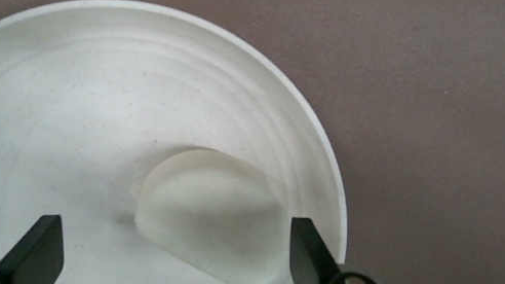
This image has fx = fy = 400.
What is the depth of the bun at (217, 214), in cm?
16.7
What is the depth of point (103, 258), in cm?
18.3
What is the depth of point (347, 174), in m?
0.190
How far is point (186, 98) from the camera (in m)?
0.176
